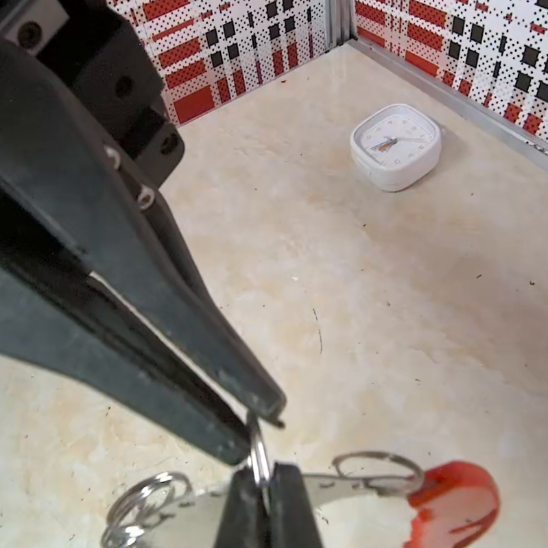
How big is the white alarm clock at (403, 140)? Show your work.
Actual size: about 10.0 cm
Opposite edges: (360, 171), (432, 120)
Apparent size = sqrt((432 - 360)^2 + (171 - 120)^2) = 88 px
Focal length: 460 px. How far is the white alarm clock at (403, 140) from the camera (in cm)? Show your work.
Depth = focal length * actual size / apparent size = 460 * 10.0 / 88 = 52.3 cm
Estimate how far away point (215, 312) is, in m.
0.116
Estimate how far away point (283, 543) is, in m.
0.072
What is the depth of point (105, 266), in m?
0.090
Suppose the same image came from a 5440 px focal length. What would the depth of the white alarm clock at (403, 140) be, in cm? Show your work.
Depth = focal length * actual size / apparent size = 5440 * 10.0 / 88 = 618.2 cm
